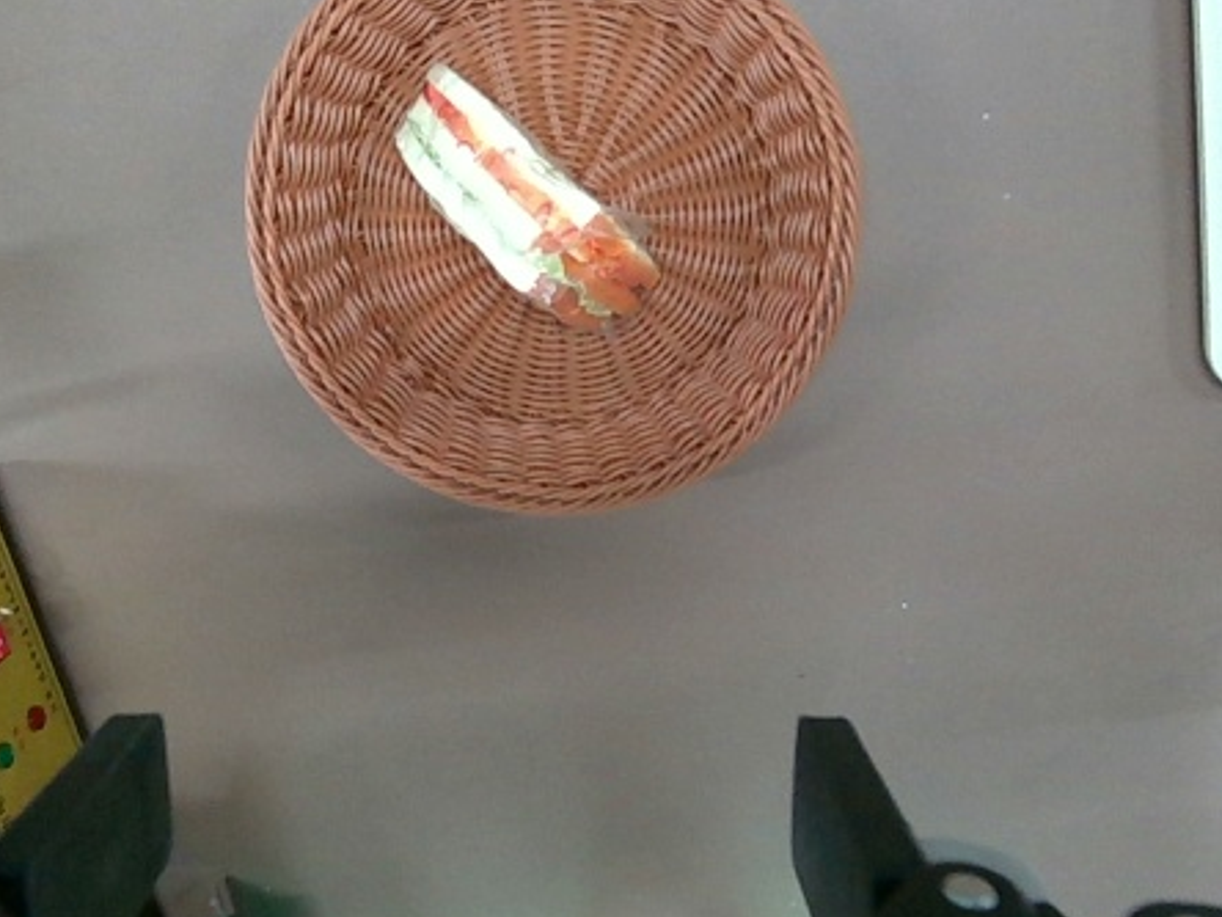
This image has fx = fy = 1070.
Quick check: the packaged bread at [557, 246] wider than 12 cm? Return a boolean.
False
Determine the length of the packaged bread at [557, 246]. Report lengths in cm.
Around 14.3 cm, longest side.
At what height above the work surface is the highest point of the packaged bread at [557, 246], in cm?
It reaches 12.8 cm.
